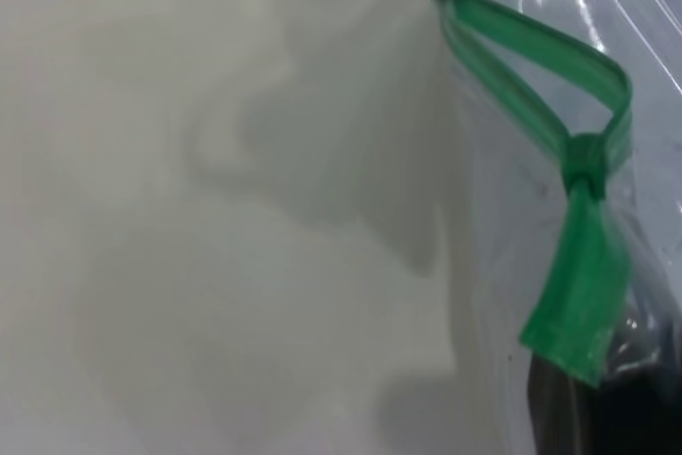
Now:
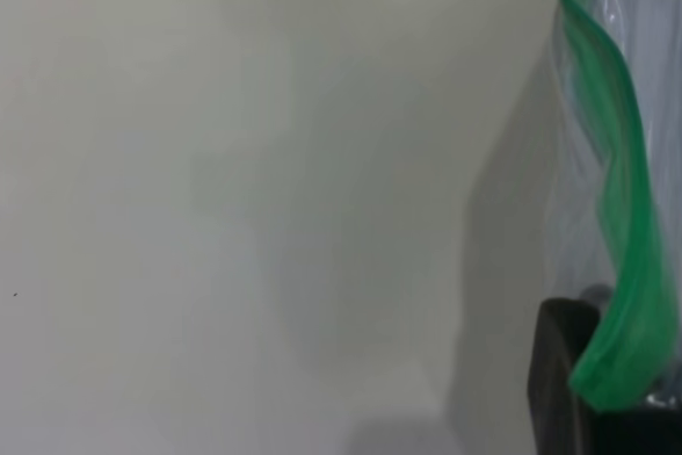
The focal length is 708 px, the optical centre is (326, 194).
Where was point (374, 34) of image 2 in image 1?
[186, 407]
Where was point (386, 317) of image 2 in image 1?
out of view
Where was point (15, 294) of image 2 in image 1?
out of view
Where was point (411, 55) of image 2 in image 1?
[236, 421]
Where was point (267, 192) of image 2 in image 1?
out of view
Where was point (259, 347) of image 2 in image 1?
out of view
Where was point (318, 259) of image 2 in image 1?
out of view
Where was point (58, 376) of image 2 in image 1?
out of view
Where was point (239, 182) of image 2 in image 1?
out of view
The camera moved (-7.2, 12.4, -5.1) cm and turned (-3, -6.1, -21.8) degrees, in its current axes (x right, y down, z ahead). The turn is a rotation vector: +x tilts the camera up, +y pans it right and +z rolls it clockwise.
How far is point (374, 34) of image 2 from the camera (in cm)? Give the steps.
In image 1: (186, 407)
Lens distortion: small
Without the rotation = (186, 407) rotated by (3, 6.1, 21.8) degrees = (203, 313)
Parallax in y = 313 - 34 = 279 px
Pixels from centre = 313 - 194 = 119 px
Depth = (focal length * move down - pixels from centre * move ahead) / parallax = (708 * 12.4 - 119 * (-5.1)) / 279 = (8779.2 - (-606.9)) / 279 = 9386.1 / 279 = 33.6 cm
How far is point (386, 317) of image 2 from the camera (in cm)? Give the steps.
In image 1: out of view, so can't triangulate
Depth ≈ 29.0 cm
